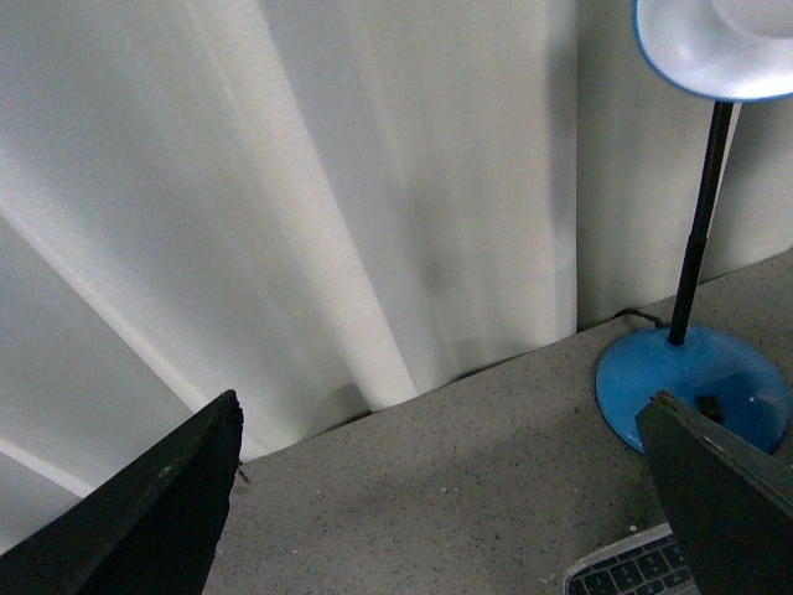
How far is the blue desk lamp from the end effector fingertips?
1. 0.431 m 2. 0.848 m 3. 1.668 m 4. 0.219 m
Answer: 4.
